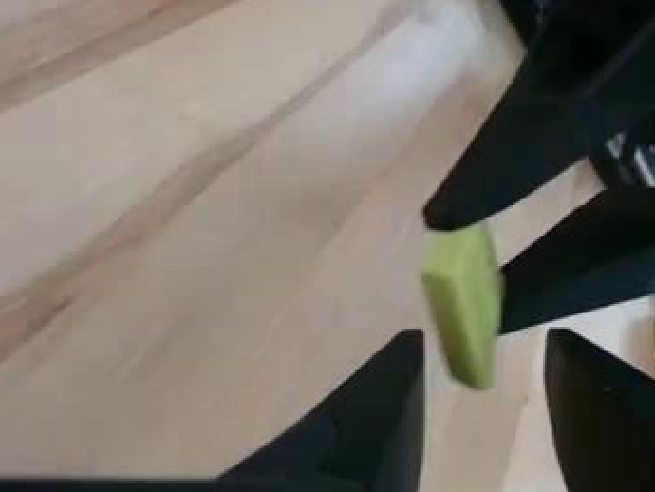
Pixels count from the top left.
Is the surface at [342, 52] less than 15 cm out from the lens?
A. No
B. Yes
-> A
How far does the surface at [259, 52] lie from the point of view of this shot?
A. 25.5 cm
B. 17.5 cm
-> A
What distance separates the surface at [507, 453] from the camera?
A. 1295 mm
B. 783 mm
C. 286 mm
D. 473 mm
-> C
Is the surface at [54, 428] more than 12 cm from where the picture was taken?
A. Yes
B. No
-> A
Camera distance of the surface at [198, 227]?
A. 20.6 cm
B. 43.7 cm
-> A
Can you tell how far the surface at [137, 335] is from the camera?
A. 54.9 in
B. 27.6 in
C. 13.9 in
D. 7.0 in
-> D
